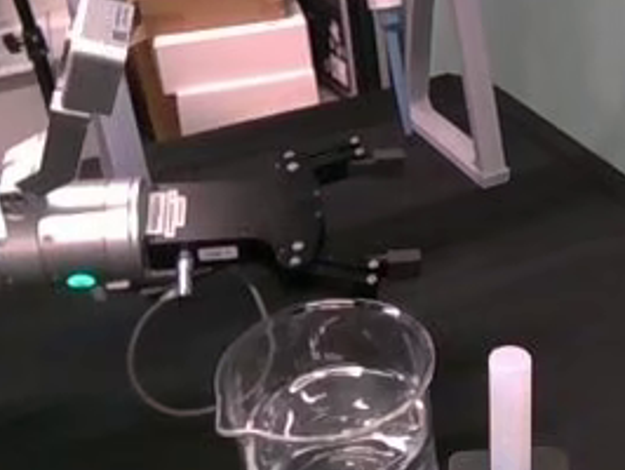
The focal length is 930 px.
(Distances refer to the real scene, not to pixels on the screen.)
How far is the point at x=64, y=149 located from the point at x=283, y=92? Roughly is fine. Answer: 59 inches
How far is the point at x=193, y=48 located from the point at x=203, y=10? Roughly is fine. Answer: 4 inches
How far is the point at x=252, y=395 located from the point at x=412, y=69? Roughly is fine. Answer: 20 inches
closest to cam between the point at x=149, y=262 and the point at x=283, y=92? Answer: the point at x=149, y=262
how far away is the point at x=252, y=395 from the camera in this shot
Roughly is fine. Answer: 17 inches
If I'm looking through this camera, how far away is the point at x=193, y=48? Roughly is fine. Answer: 74 inches
